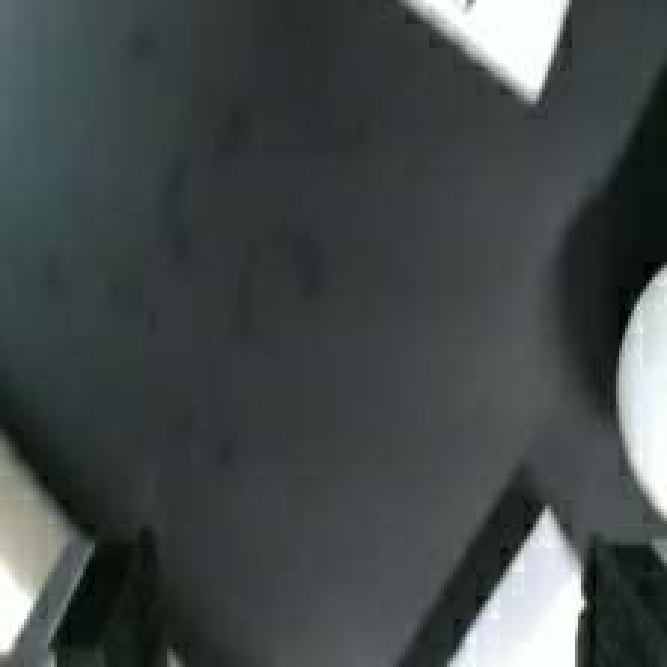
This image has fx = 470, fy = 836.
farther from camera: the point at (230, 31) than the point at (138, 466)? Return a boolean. False
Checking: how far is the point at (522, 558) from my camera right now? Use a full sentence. The distance between the lens and the point at (522, 558) is 216 mm.
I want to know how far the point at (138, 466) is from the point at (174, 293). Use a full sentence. A string stretched from the point at (138, 466) to the point at (174, 293) would measure 50 mm.
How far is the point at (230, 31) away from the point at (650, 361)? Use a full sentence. The direct distance between the point at (230, 31) and the point at (650, 361) works out to 178 mm.
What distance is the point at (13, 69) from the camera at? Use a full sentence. Along the camera's viewing axis, the point at (13, 69) is 186 mm out.
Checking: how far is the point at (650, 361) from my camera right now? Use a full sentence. The estimated depth of the point at (650, 361) from the camera is 182 mm.
